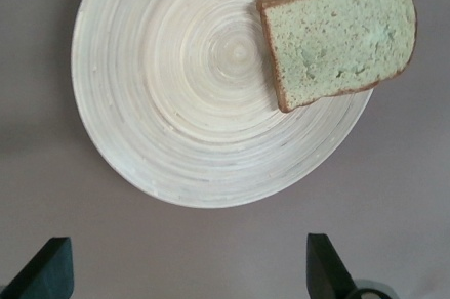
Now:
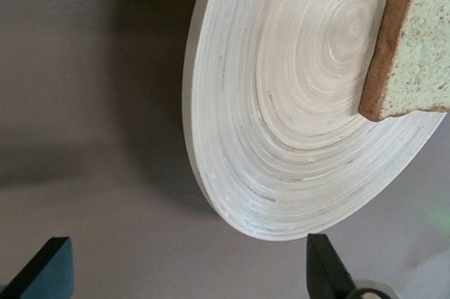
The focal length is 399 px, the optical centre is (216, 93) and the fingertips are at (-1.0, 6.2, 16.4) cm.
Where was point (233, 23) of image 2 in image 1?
[111, 86]
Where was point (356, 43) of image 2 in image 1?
[247, 61]
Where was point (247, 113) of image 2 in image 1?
[158, 129]
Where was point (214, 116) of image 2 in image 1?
[121, 137]
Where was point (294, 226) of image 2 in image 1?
[232, 197]
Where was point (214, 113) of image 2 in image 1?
[121, 135]
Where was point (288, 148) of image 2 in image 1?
[213, 144]
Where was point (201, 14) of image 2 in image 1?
[76, 93]
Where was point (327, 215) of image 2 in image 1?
[266, 187]
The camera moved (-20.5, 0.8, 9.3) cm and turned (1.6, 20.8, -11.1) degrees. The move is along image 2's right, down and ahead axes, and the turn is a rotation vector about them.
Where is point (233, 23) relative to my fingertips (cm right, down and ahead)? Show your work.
In image 1: (111, 86)
Lens distortion: small
Corrected for the turn = (111, 86) rotated by (-1.6, -20.8, 11.1) degrees = (-65, 57)
Shift in x = -65 - 233 = -298 px
Pixels from centre = -65 - 216 = -281 px
Depth = (focal length * move right - pixels from centre * move ahead) / shift = (399 * (-20.5) - (-281) * 9.3) / (-298) = (-8179.5 - (-2613.3)) / (-298) = -5566.2 / (-298) = 18.7 cm
Right of the camera = (x - centre x) * depth / focal length = (233 - 216) * 18.7 / 399 = 0.8 cm
Down from the camera = (y - centre y) * depth / focal length = (23 - 93) * 18.7 / 399 = -3.3 cm
Offset = (right, down, depth) - fingertips = (0.8, -3.3, 18.7) - (-1.0, 6.2, 16.4) = (1.8, -9.5, 2.3) cm
Between the fingers? no
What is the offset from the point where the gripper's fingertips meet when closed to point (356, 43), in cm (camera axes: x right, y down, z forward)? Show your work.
In image 1: (247, 61)
Lens distortion: small
Corrected for the turn = (247, 61) rotated by (-1.6, -20.8, 11.1) degrees = (105, 64)
Shift in x = 105 - 356 = -251 px
Pixels from centre = 105 - 216 = -111 px
Depth = (focal length * move right - pixels from centre * move ahead) / shift = (399 * (-20.5) - (-111) * 9.3) / (-251) = (-8179.5 - (-1032.3)) / (-251) = -7147.2 / (-251) = 28.5 cm
Right of the camera = (x - centre x) * depth / focal length = (356 - 216) * 28.5 / 399 = 10.0 cm
Down from the camera = (y - centre y) * depth / focal length = (43 - 93) * 28.5 / 399 = -3.6 cm
Offset = (right, down, depth) - fingertips = (10.0, -3.6, 28.5) - (-1.0, 6.2, 16.4) = (11.0, -9.8, 12.1) cm
Between the fingers? no
